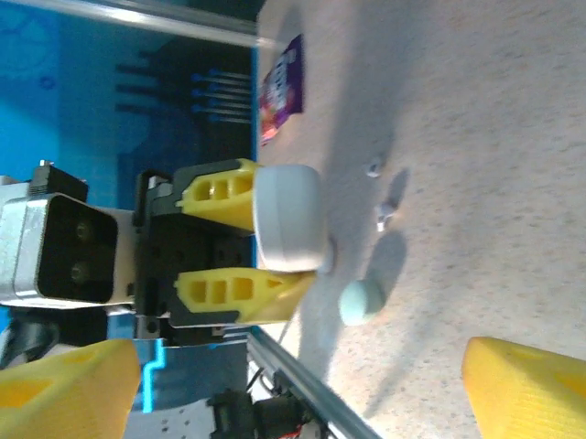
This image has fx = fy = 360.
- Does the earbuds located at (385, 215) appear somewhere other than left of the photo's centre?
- Yes
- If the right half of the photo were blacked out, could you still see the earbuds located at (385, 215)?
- No
